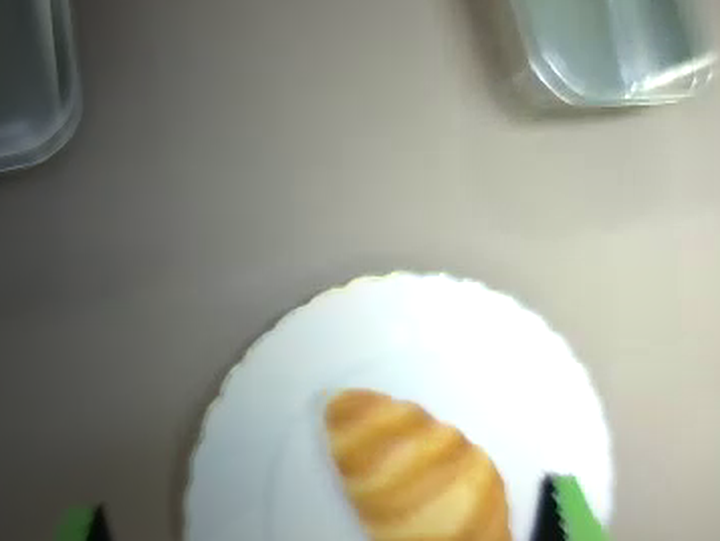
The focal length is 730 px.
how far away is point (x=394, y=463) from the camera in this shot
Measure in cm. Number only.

31.8

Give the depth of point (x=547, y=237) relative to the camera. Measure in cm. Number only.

40.2

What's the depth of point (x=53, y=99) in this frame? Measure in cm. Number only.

31.9

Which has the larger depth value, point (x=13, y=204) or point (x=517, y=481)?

point (x=517, y=481)

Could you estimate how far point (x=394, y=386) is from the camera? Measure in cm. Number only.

35.4

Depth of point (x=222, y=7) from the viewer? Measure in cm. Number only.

35.4

